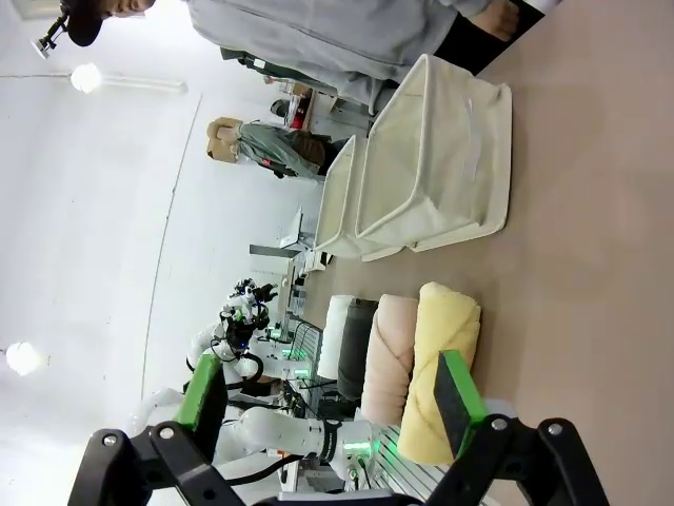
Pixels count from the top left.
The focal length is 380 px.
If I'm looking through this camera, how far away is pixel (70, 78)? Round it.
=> roughly 369 centimetres
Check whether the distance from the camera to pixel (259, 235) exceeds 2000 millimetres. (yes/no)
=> yes
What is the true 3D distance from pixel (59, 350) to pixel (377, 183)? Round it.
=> roughly 476 centimetres
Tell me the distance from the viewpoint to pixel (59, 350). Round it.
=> roughly 371 centimetres
